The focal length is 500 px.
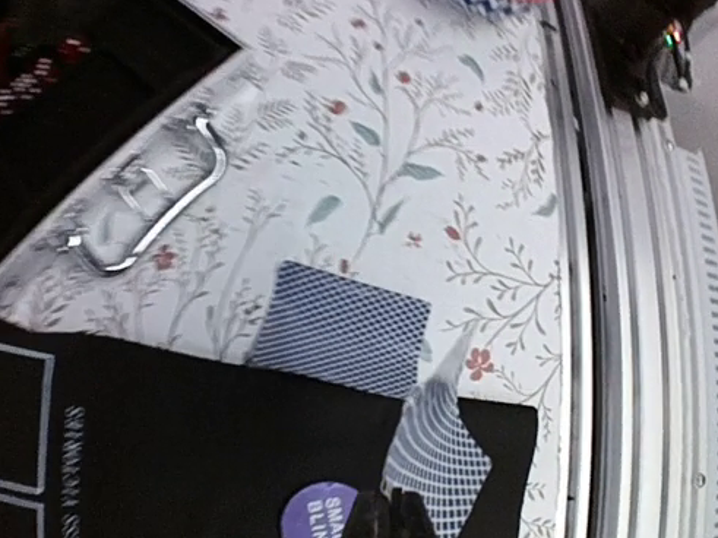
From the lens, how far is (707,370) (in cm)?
30.4

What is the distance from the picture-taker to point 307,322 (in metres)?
0.260

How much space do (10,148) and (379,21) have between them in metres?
0.268

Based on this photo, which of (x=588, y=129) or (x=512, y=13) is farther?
(x=588, y=129)

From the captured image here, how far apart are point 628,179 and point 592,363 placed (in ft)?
0.497

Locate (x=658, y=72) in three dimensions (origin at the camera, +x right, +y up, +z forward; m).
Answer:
(0.291, 0.192, 0.399)

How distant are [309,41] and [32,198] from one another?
20.6 cm

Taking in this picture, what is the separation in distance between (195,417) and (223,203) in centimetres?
11.7

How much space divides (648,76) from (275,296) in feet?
1.237

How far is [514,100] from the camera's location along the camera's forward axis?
34.1cm

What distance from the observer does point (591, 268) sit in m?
0.314

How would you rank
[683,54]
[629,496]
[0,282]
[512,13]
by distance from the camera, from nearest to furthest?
[0,282] < [629,496] < [512,13] < [683,54]

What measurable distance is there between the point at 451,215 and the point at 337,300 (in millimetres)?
90

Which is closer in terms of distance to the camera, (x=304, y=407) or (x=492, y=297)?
(x=304, y=407)

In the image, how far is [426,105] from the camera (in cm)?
32.2

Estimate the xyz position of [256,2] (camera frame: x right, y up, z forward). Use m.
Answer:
(-0.077, 0.194, 0.323)

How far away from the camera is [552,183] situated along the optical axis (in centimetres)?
32.4

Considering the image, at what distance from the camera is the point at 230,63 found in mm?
267

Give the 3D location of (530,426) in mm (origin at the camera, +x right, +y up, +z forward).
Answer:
(95, -88, 257)

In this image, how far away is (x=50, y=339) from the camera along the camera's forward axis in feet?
0.706

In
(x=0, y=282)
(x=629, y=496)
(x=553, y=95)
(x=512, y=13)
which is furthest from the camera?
(x=553, y=95)

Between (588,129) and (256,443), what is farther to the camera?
(588,129)

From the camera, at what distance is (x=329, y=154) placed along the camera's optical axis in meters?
0.295
